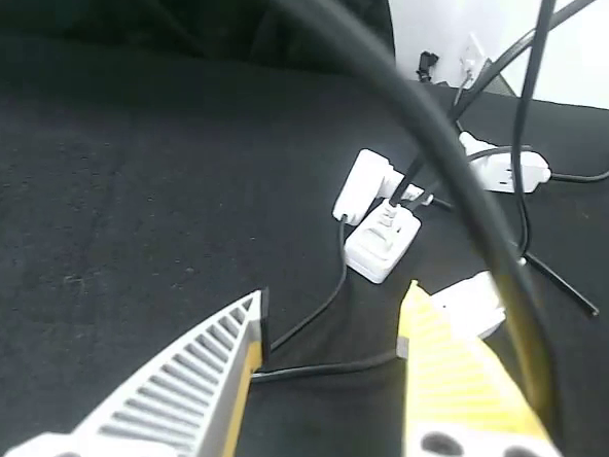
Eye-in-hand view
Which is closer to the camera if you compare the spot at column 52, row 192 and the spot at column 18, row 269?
spot at column 18, row 269
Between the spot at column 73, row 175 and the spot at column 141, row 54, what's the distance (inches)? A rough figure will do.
6
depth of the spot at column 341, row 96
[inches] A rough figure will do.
16
